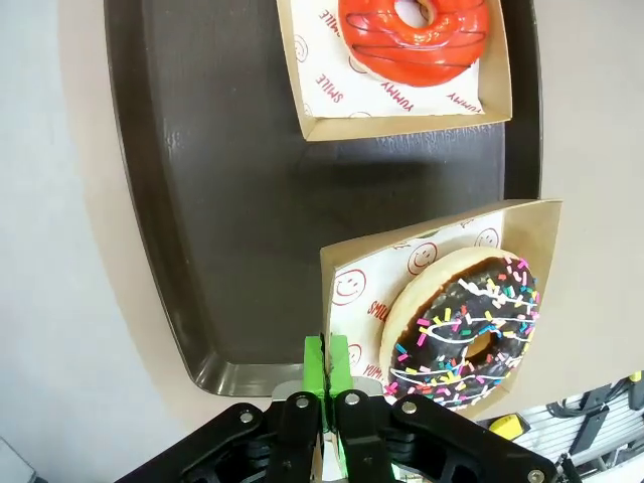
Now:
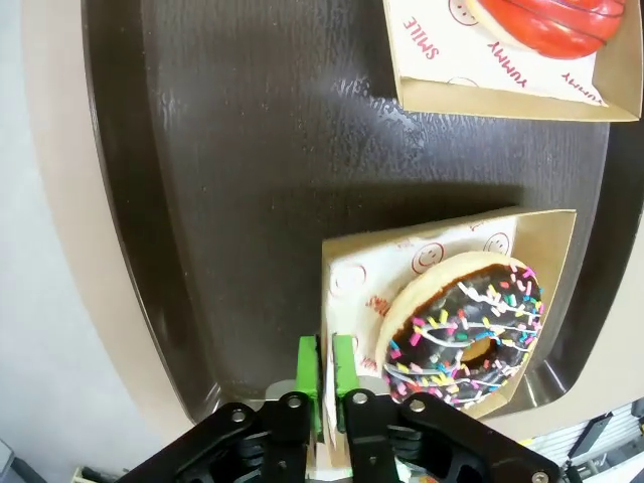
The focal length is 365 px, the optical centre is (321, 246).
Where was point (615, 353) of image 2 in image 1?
[566, 332]
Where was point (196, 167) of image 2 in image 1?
[192, 186]
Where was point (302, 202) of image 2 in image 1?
[263, 207]
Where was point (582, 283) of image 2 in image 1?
hidden
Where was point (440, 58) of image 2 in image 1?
[343, 100]
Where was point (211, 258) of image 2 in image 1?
[205, 249]
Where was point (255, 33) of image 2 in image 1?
[224, 95]
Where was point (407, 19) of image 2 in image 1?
[318, 76]
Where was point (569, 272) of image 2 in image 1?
hidden
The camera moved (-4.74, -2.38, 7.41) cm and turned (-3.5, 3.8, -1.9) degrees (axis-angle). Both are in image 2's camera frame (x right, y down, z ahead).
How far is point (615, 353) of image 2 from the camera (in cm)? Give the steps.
In image 1: (566, 332)
Lens distortion: too large to triangulate
Depth by eye: about 24.4 cm
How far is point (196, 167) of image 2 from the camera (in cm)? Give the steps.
In image 1: (192, 186)
Lens distortion: too large to triangulate
Depth by eye: about 16.9 cm
